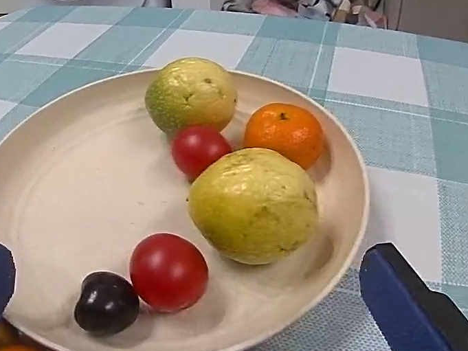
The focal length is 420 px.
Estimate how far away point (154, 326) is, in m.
0.157
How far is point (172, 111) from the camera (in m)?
0.226
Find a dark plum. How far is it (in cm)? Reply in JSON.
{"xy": [106, 303], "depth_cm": 14.6}
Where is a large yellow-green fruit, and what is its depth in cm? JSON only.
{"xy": [254, 205], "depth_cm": 15.1}
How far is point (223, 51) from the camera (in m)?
0.353
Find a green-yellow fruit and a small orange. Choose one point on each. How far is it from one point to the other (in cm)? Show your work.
Green-yellow fruit: at (190, 95), depth ~ 22.2 cm
Small orange: at (283, 134), depth ~ 20.2 cm
Difference in the image plane ~ 4.9 cm
Depth difference = 22.2 - 20.2 = 2.0 cm
Straight-line distance = sqrt(difference in the image plane**2 + depth difference**2) = sqrt(4.9**2 + 2.0**2) = 5.3 cm
